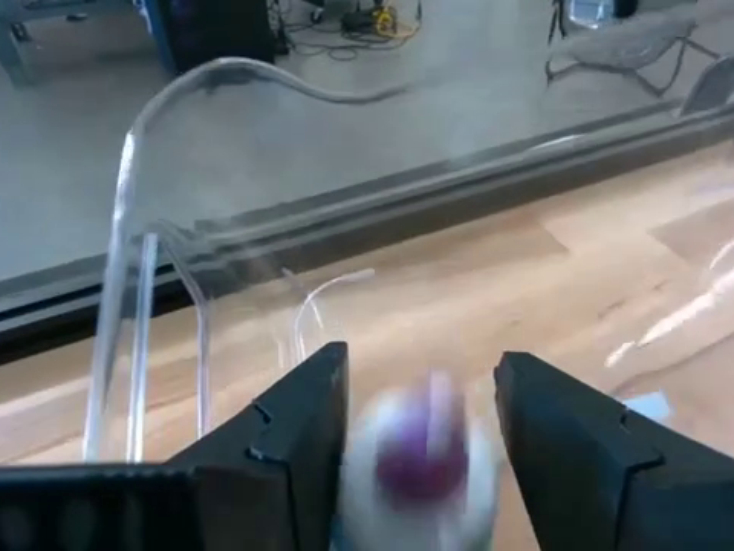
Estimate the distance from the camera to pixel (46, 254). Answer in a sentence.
The picture puts pixel (46, 254) at a depth of 5.0ft.
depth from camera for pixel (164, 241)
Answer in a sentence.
Pixel (164, 241) has a depth from the camera of 1.0ft.
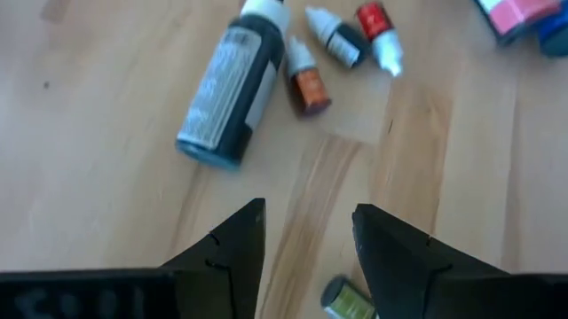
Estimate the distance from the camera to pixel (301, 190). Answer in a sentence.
The picture puts pixel (301, 190) at a depth of 0.6ft.
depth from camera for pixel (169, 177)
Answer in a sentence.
Pixel (169, 177) has a depth from the camera of 0.6ft.
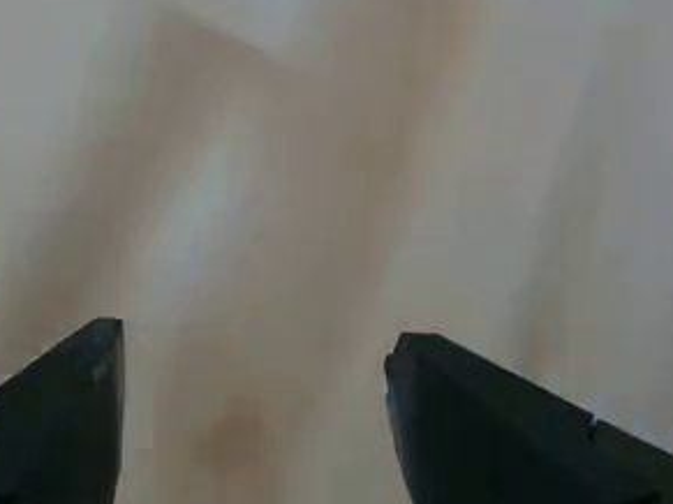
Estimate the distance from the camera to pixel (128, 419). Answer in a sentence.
The picture puts pixel (128, 419) at a depth of 0.6ft.
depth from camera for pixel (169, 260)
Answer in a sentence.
Pixel (169, 260) has a depth from the camera of 0.7ft.
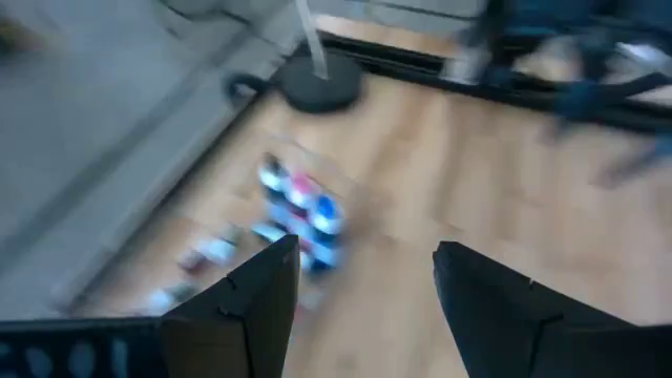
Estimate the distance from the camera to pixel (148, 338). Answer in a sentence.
The picture puts pixel (148, 338) at a depth of 0.1ft.
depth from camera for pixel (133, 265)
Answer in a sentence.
Pixel (133, 265) has a depth from the camera of 1.4ft.
